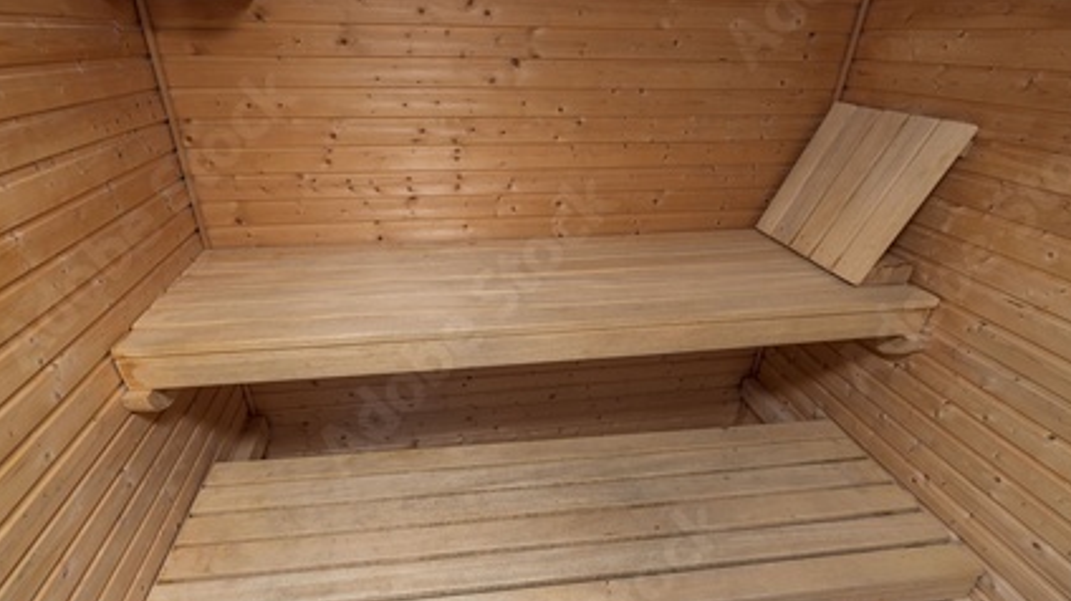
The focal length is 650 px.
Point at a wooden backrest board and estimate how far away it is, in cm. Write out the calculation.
Position in the image: (862, 185)
Edge pixels: (789, 246), (945, 119)
Apparent span = √((945 − 789)² + (246 − 119)²) = 201 px
True span ≈ 51.3 cm
Depth = focal length × true span / apparent span = 650 × 51.3 / 201 = 165.9 cm
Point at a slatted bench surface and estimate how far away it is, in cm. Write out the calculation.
Position in the image: (529, 551)
Edge pixels: (150, 597), (923, 513)
Apparent span = √((923 − 150)² + (597 − 513)²) = 778 px
True span ≈ 171.2 cm
Depth = focal length × true span / apparent span = 650 × 171.2 / 778 = 143.0 cm
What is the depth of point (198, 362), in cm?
134.1
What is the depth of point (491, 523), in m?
1.474
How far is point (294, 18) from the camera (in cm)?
157.3
